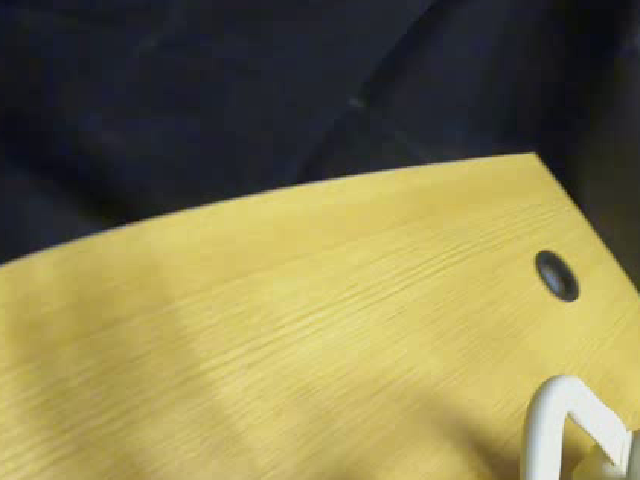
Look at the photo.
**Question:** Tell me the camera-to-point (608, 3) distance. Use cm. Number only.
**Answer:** 42.7

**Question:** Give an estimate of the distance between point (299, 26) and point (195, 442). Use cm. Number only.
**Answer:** 52.1

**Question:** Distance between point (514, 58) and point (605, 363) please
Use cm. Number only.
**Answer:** 41.6

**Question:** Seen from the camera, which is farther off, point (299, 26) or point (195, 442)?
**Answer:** point (299, 26)

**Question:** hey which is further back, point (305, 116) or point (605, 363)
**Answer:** point (305, 116)

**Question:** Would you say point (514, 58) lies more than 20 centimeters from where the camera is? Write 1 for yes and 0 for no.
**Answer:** 1

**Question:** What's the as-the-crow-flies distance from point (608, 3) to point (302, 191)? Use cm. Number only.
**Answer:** 42.8

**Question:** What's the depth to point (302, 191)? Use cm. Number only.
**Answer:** 30.2

